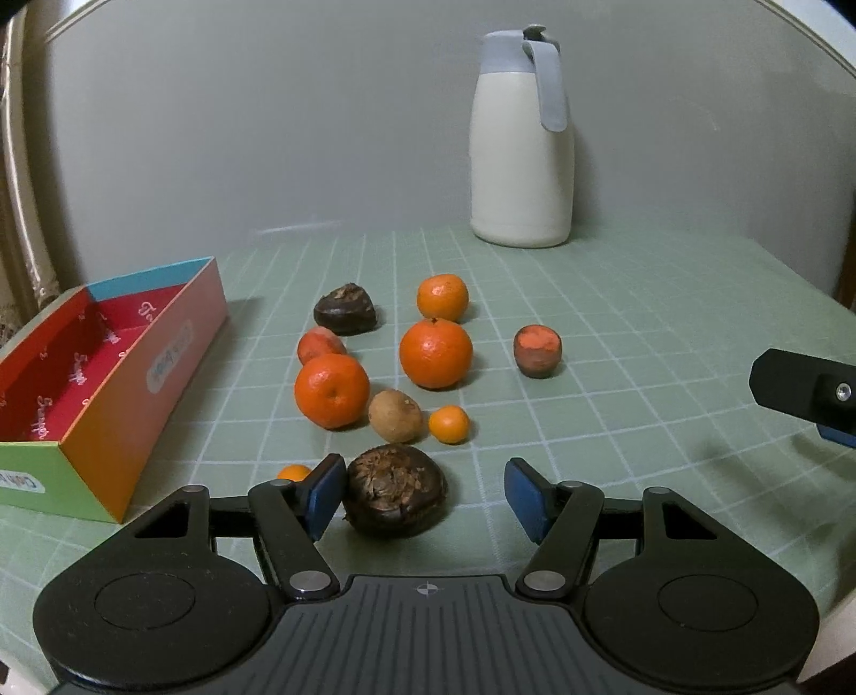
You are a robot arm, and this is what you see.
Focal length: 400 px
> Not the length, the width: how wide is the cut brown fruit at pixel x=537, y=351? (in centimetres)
2.9 centimetres.
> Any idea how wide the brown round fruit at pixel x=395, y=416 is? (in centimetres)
3.1 centimetres.
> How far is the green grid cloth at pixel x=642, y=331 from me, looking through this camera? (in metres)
0.278 metres.
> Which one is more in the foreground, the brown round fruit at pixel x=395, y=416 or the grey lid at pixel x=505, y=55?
The brown round fruit.
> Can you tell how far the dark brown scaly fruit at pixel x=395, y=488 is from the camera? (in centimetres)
14.2 centimetres.
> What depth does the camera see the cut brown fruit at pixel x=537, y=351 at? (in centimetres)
22.1 centimetres.
